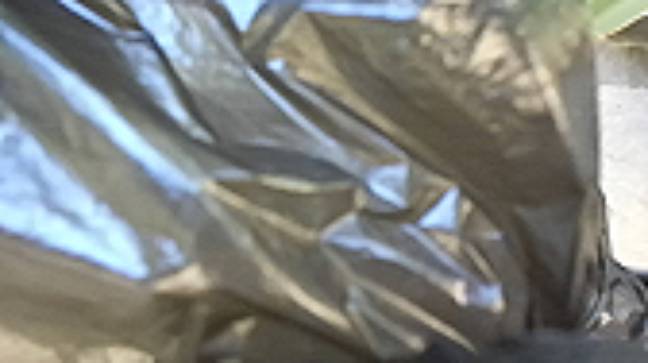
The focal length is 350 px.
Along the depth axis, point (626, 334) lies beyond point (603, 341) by 30 mm.
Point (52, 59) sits 110 mm from the camera.
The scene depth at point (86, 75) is 111 mm.
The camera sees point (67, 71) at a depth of 109 mm.
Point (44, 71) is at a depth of 109 mm.
